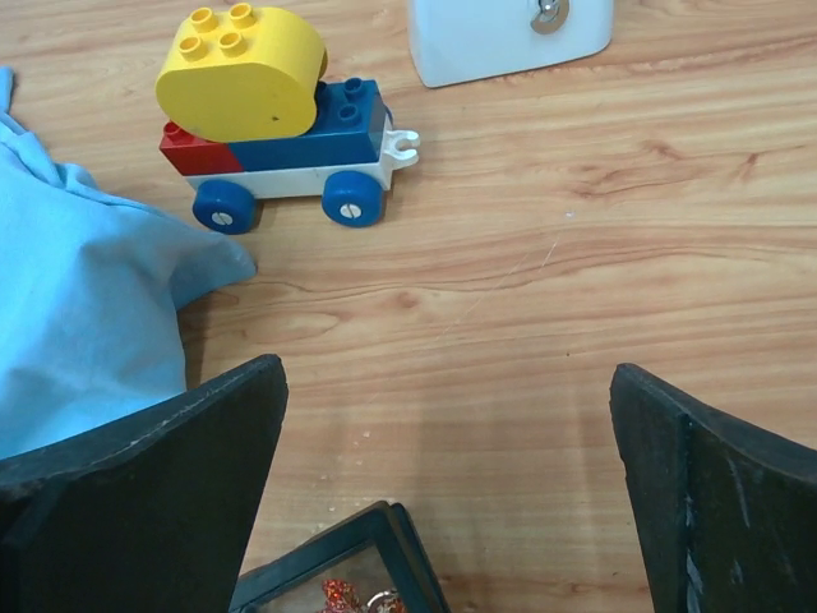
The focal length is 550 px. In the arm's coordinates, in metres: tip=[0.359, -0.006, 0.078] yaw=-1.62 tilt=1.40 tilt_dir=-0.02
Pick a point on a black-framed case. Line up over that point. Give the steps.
Black-framed case: pixel (398, 543)
Going straight down, the gripper lands at: (477, 437)
Gap right in the image: about -0.018 m
Gap up in the image: about -0.041 m
Image right, in the arm's axes = (cos(yaw), sin(yaw)) = (cos(-1.62), sin(-1.62)) = (-0.049, -0.999)
Image up, in the arm's axes = (-sin(yaw), cos(yaw)) = (0.999, -0.049)
Move = gap right * image right + gap up * image up = -0.018 * (-0.049, -0.999) + (-0.041) * (0.999, -0.049) = (-0.040, 0.020) m
Target = tip + move = (0.359, -0.006) + (-0.040, 0.020) = (0.319, 0.014) m
Distance to move = sqrt((-0.040)^2 + 0.020^2) = 0.045 m
Lined up before moving (within 0.02 m)? 0.045 >= 0.02, so no
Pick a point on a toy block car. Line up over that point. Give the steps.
Toy block car: pixel (271, 121)
Going straight down, the gripper lands at: (477, 437)
Gap right in the image: about -0.076 m
Gap up in the image: about 0.114 m
Image right, in the arm's axes = (cos(yaw), sin(yaw)) = (cos(-1.62), sin(-1.62)) = (-0.049, -0.999)
Image up, in the arm's axes = (-sin(yaw), cos(yaw)) = (0.999, -0.049)
Move = gap right * image right + gap up * image up = -0.076 * (-0.049, -0.999) + 0.114 * (0.999, -0.049) = (0.118, 0.070) m
Target = tip + move = (0.359, -0.006) + (0.118, 0.070) = (0.477, 0.064) m
Distance to move = sqrt(0.118^2 + 0.070^2) = 0.137 m
Lined up before moving (within 0.02 m)? 0.137 >= 0.02, so no
